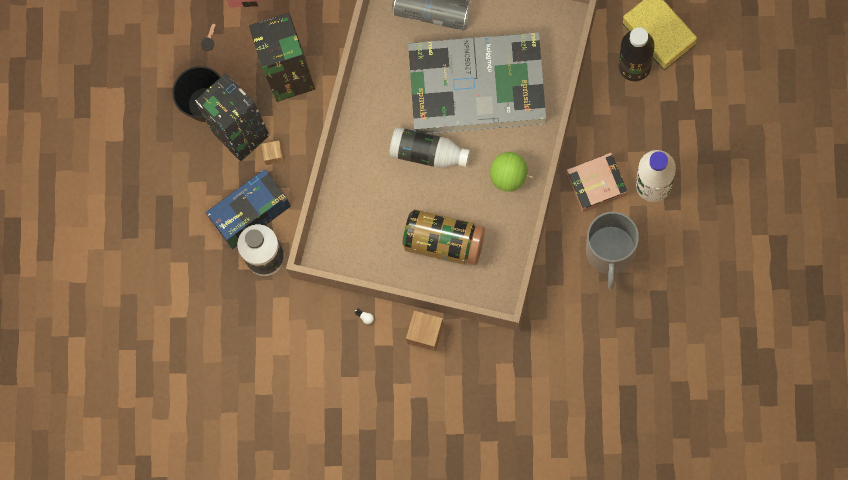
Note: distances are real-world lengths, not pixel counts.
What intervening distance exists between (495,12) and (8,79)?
862 millimetres

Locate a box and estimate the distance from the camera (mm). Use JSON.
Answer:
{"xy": [232, 117], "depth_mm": 3545}

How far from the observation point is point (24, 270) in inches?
146.41

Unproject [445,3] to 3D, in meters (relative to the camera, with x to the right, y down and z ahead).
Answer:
(0.037, -0.407, 3.725)

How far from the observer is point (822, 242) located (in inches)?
143.92

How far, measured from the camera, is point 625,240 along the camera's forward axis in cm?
367.0

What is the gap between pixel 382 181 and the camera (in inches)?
146.31

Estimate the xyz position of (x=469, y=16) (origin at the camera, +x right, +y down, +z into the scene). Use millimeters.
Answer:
(79, -387, 3741)

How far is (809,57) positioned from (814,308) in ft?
1.444

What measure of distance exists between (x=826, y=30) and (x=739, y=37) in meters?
0.150

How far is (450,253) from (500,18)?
443 mm

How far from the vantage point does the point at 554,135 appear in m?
3.718

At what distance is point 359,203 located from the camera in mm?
3710

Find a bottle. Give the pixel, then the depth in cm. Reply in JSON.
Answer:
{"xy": [636, 54], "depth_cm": 360.8}

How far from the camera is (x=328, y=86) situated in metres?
3.762

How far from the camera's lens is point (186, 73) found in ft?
12.154
